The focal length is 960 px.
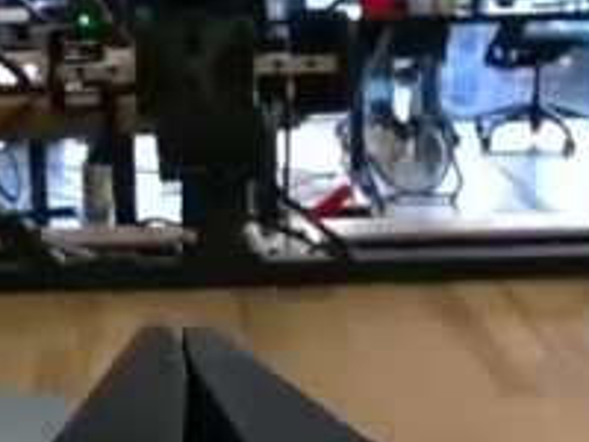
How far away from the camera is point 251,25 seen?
0.58 metres

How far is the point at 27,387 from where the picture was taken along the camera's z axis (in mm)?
575

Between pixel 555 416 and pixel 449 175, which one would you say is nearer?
pixel 555 416

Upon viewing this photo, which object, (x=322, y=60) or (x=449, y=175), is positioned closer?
(x=322, y=60)

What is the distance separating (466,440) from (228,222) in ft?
0.94

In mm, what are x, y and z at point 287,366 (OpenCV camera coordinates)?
(-7, 92, 616)

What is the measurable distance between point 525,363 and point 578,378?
32 millimetres

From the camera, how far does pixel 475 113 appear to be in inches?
176.98

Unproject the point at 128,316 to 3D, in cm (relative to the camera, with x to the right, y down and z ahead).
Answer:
(-12.2, 7.0, 69.3)

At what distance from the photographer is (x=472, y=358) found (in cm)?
64.1

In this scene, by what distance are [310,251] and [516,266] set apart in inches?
6.25

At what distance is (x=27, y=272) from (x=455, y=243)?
350mm

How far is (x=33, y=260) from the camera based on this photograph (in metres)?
0.73

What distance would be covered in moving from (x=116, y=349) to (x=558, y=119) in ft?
13.52

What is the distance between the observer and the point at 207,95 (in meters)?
0.57

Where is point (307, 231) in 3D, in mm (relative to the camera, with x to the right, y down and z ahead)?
(7, 8, 793)

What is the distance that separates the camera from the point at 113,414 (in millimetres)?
81

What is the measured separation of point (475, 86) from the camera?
4.47 metres

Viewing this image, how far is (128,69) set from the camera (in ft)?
1.94

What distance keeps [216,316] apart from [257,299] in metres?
0.05
